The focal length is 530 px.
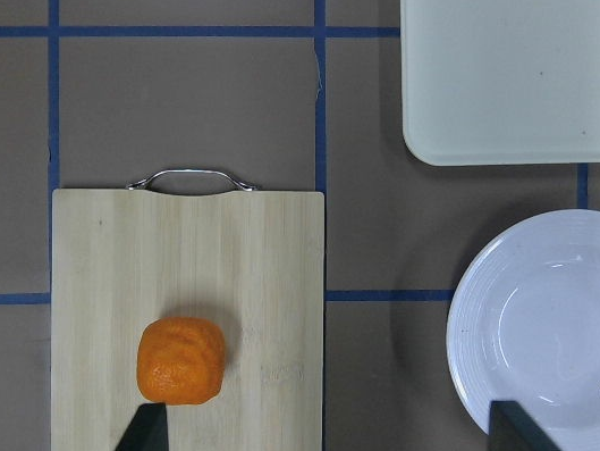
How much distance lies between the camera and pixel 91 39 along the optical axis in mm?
473

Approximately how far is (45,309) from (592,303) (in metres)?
0.499

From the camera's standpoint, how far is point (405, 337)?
486 mm

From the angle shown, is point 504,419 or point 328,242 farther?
point 328,242

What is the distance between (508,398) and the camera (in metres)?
0.472

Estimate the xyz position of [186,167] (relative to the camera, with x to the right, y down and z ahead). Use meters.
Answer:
(-0.103, -0.053, 0.477)

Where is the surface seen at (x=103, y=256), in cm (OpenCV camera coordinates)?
(-17.5, 2.7, 46.4)

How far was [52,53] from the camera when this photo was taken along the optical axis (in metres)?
0.472

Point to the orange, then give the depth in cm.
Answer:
(180, 360), 40.0 cm

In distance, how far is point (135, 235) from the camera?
46.5 centimetres

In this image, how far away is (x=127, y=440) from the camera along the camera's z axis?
4.91 inches

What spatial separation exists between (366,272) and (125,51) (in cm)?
29.8

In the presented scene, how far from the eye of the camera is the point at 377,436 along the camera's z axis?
19.08 inches

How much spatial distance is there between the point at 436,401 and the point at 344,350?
9.7 cm

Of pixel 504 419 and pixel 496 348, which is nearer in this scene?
pixel 504 419

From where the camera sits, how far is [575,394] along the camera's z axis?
0.484 meters

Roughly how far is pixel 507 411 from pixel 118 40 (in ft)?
1.495
